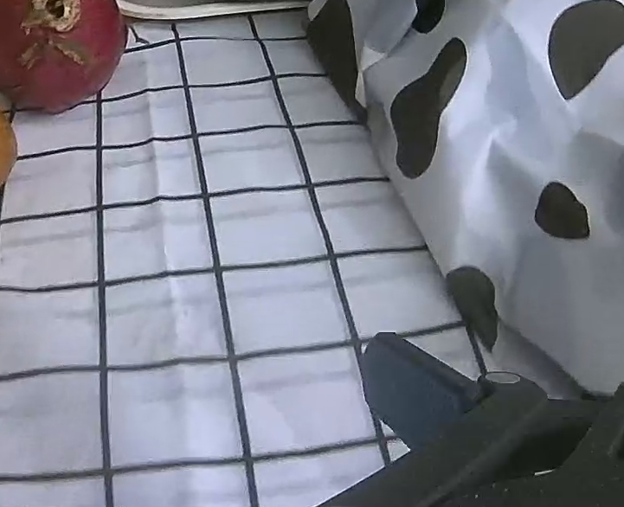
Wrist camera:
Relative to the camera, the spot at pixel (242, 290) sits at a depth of 0.250 m.
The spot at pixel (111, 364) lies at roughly 0.223 m from the camera.
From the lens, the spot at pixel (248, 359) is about 0.232 m away.
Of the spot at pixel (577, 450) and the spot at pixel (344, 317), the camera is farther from the spot at pixel (344, 317).
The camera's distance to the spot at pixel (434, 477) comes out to 0.072 m.
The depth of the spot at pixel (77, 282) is 0.243 m.
